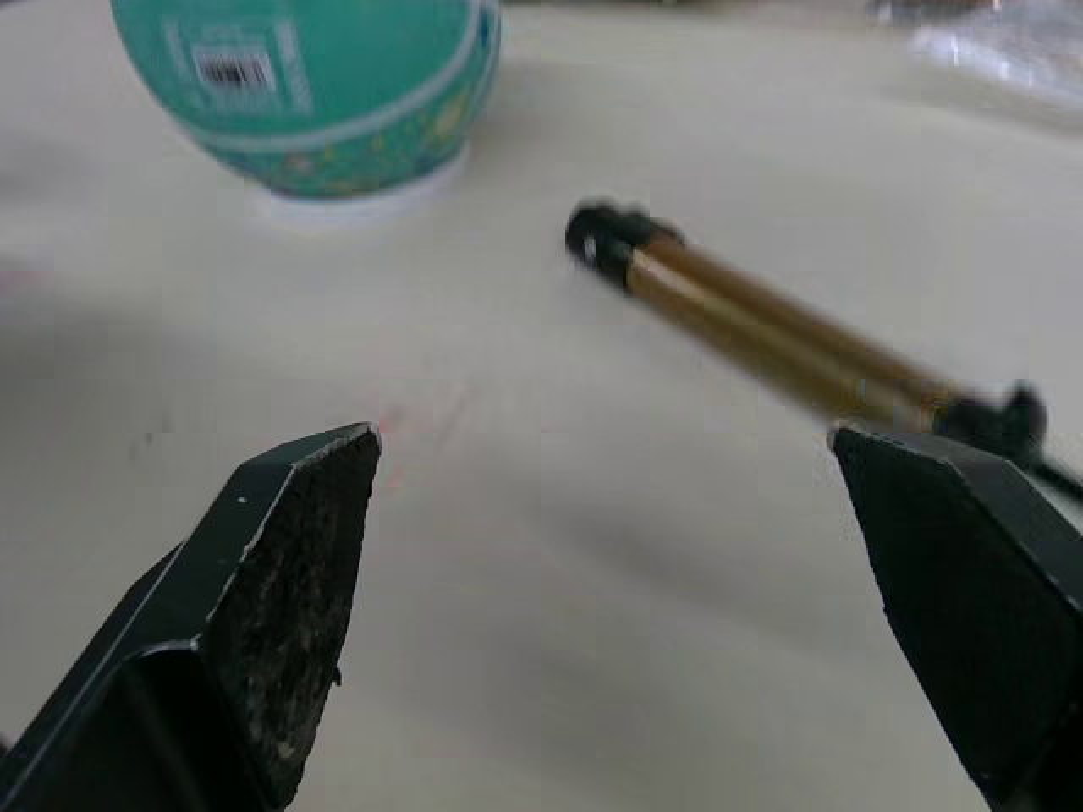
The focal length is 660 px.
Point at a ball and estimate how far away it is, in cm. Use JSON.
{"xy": [322, 97], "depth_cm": 27.1}
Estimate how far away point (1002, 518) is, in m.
0.065
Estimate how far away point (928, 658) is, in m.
0.076
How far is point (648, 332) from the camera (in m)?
0.284
